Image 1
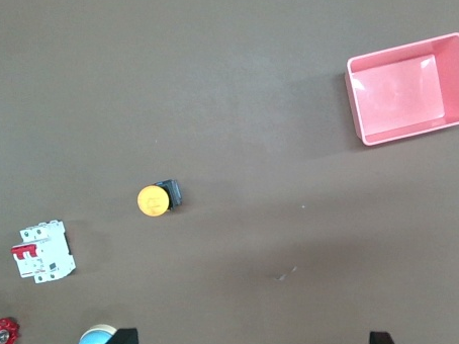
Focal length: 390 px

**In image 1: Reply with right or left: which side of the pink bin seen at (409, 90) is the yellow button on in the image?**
left

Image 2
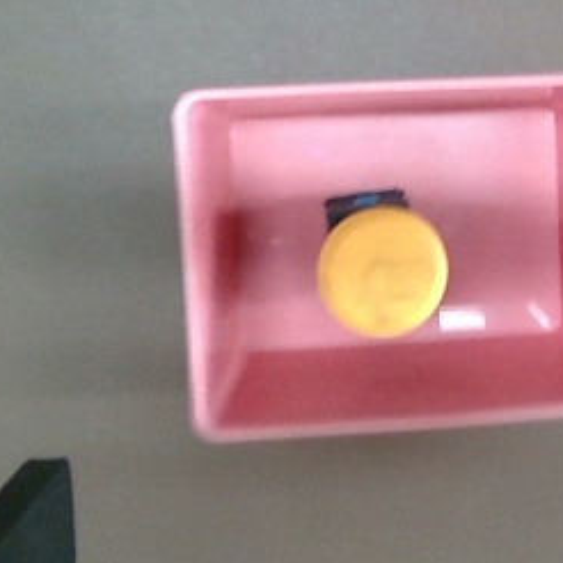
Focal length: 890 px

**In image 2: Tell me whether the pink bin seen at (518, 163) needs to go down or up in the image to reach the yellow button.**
down

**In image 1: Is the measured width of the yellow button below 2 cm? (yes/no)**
no

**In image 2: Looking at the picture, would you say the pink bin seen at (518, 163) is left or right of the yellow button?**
right

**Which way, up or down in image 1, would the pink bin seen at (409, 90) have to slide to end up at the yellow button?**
down

